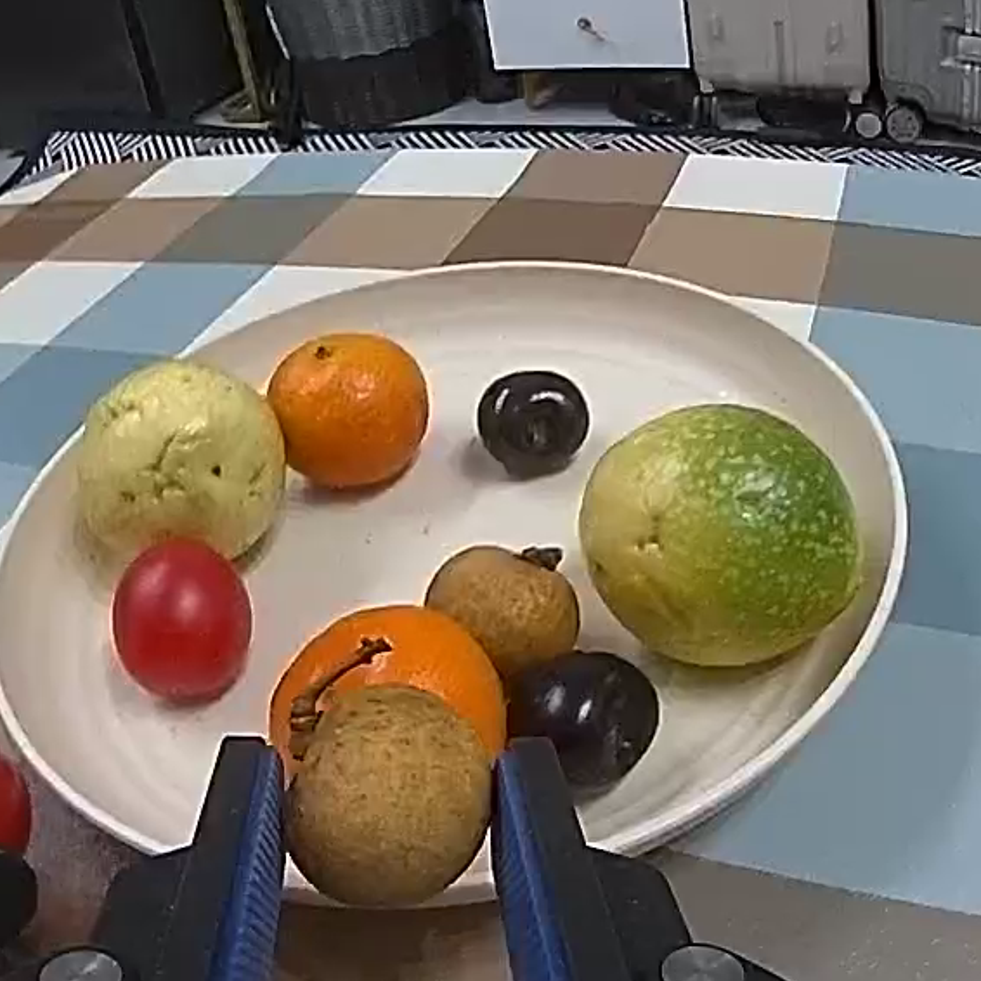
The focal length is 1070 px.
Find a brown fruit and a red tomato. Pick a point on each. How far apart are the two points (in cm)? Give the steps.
Brown fruit: at (385, 822), depth ≈ 11.5 cm
Red tomato: at (182, 619), depth ≈ 20.8 cm
Offset in the image plane ≈ 4.2 cm
Depth offset = 20.8 - 11.5 = 9.3 cm
Distance = sqrt(offset in the image plane^2 + depth offset^2) = sqrt(4.2^2 + 9.3^2) = 10.2 cm
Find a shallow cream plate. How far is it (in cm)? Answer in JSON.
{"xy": [645, 345], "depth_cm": 27.7}
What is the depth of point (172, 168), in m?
0.513
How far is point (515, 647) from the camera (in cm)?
18.9
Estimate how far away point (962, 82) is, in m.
1.385
